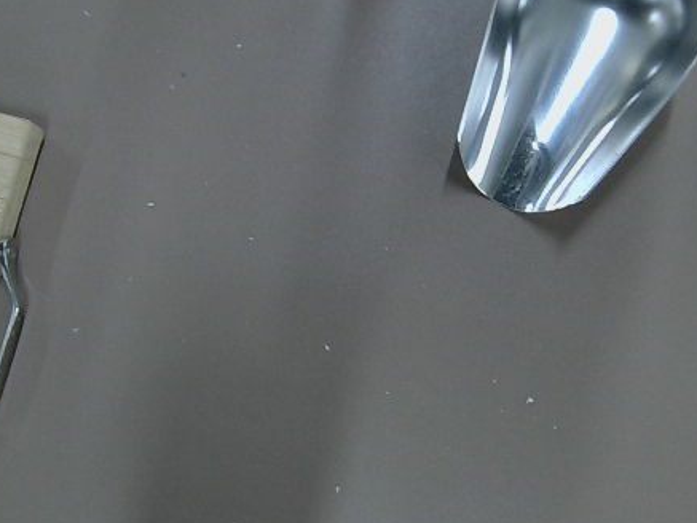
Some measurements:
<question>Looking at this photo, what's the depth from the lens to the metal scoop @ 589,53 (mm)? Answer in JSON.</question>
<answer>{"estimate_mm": 370}</answer>
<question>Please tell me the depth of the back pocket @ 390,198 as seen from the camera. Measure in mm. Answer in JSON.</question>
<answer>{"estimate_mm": null}</answer>
